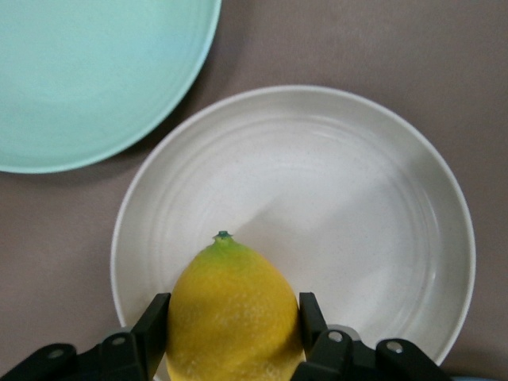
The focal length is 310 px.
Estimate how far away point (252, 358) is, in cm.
11.3
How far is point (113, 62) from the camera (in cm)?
16.9
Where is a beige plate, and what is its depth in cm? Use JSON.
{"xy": [380, 239], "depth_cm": 17.2}
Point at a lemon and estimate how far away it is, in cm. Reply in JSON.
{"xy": [232, 309], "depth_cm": 11.8}
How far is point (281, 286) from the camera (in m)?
0.135
